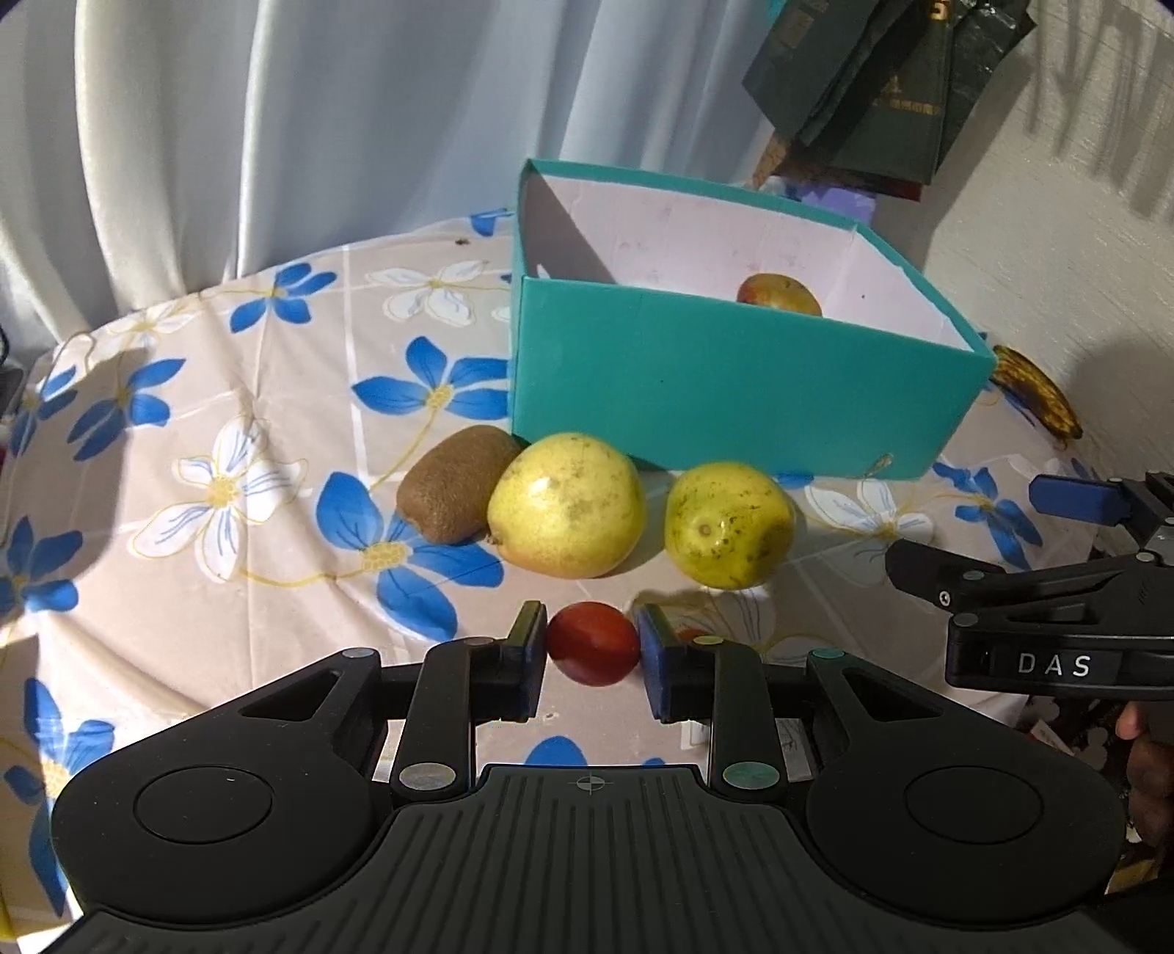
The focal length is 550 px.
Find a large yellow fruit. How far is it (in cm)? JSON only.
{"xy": [569, 501], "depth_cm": 21.6}
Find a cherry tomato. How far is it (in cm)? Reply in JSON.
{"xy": [593, 641], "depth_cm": 14.1}
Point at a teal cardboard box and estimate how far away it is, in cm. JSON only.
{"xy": [637, 349], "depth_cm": 24.2}
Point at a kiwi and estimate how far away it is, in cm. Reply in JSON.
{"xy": [446, 492], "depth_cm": 23.4}
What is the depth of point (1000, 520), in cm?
32.7
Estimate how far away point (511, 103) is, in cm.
45.2
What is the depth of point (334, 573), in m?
0.232
